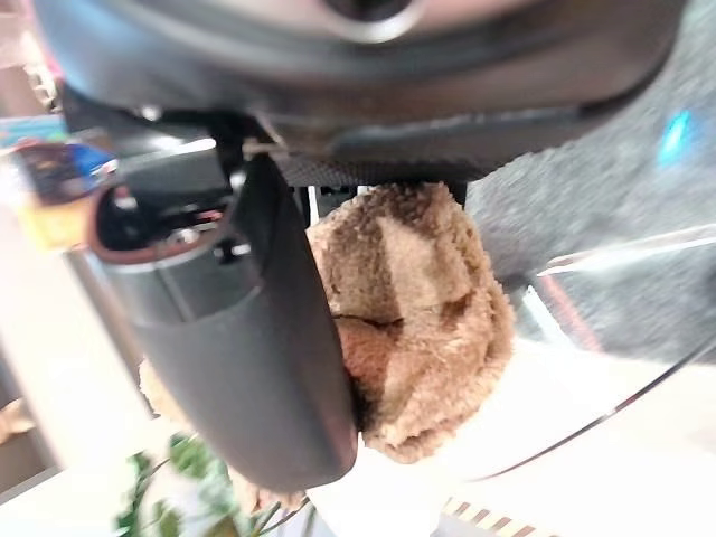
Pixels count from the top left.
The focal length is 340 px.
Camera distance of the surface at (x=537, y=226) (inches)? 18.9
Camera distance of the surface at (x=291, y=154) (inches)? 2.8
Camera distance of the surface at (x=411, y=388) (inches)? 3.5
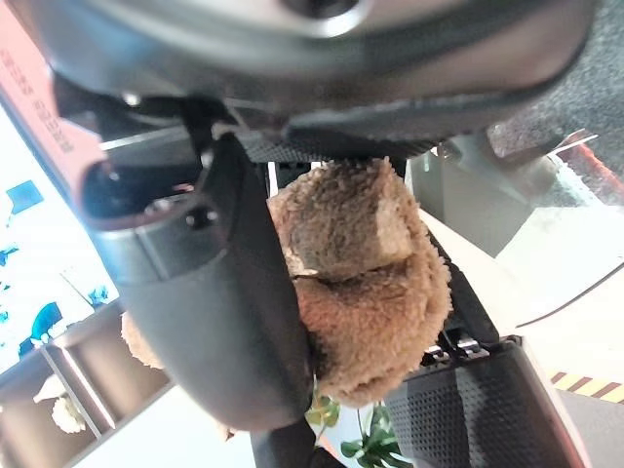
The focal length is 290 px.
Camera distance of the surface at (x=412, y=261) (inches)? 3.3
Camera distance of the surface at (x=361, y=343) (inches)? 3.2
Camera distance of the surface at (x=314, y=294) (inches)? 3.3
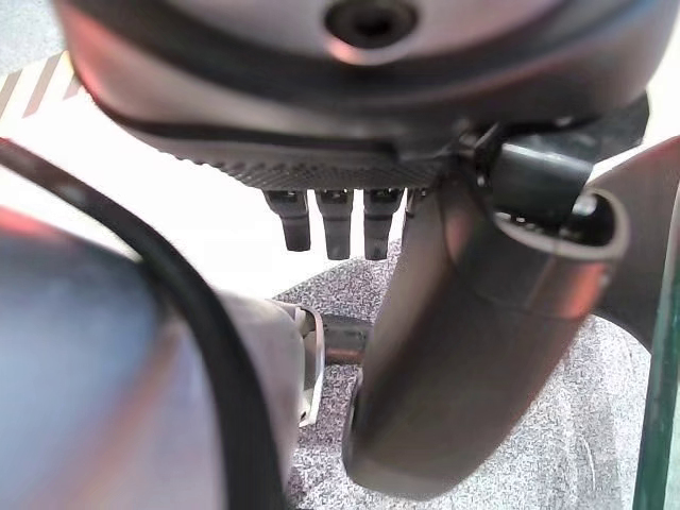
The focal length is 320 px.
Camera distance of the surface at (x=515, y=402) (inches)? 2.9
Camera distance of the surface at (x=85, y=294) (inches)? 4.2
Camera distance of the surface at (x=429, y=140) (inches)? 2.4
